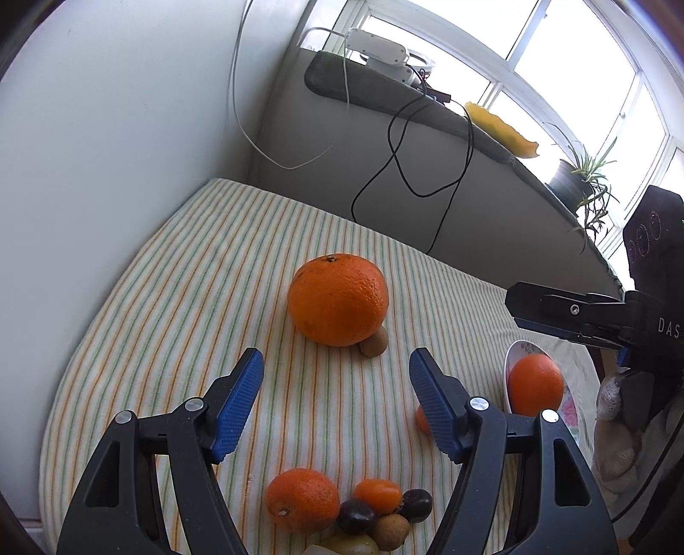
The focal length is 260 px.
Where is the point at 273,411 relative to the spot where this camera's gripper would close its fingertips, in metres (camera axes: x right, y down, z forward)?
(-0.038, 0.043, 0.011)

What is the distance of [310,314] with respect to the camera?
0.16 metres

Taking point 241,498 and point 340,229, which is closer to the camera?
point 241,498

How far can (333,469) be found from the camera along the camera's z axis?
0.13 meters

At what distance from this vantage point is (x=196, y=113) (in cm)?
18.1

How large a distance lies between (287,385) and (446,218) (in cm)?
48.2

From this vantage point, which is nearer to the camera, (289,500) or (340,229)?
(289,500)

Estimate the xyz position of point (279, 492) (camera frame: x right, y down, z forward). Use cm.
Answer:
(-2.7, 10.0, 9.2)

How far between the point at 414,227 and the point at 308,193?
0.23 meters

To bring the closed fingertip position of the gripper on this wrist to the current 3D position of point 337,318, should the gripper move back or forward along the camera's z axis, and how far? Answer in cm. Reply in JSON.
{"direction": "forward", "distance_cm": 3.2}

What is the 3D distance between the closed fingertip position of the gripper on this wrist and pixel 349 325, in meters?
0.04

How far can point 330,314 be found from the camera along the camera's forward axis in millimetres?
161

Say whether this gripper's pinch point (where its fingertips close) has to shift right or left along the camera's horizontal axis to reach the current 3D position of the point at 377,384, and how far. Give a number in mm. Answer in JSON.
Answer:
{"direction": "right", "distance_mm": 31}

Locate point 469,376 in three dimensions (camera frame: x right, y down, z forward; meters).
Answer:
(0.131, 0.092, 0.222)

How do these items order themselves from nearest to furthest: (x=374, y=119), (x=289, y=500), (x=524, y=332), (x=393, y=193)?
(x=289, y=500) < (x=524, y=332) < (x=374, y=119) < (x=393, y=193)

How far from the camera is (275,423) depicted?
13.7 centimetres

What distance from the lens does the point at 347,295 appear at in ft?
0.53

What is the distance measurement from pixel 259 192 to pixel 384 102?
27.0cm

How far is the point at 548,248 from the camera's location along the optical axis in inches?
20.58

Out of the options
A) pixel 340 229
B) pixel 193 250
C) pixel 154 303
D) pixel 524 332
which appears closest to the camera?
pixel 154 303

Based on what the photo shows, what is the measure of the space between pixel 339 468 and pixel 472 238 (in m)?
0.55

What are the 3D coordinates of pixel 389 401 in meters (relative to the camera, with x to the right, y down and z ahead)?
(0.039, 0.088, 0.177)

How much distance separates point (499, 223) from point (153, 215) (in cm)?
61.9

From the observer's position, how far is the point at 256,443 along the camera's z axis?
0.12 meters

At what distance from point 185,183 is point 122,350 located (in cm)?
18.2

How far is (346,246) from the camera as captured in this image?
10.93 inches
